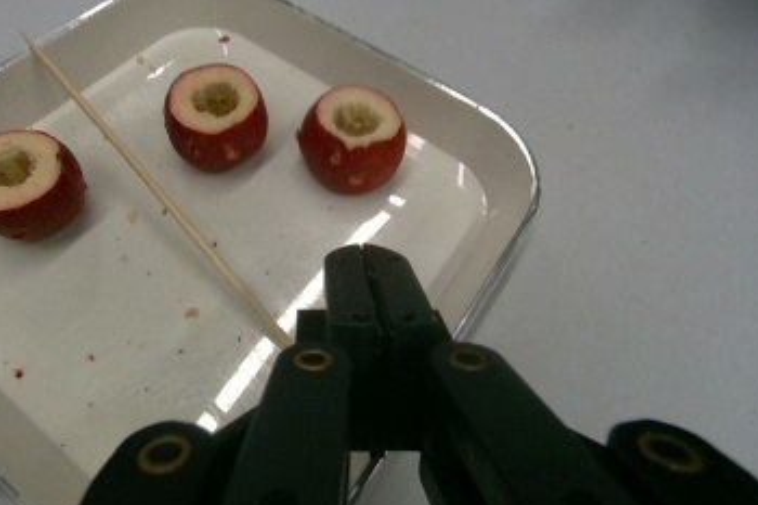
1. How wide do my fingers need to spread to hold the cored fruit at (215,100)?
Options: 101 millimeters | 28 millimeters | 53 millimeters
28 millimeters
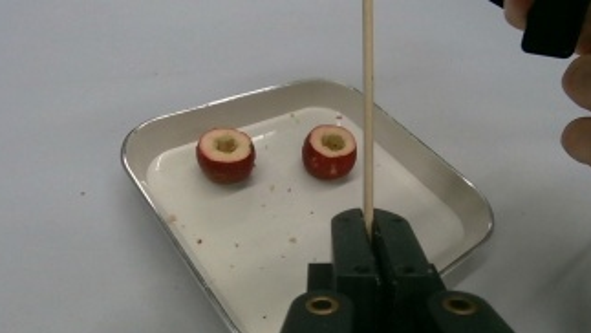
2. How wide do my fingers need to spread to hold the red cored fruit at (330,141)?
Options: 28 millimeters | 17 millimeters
28 millimeters
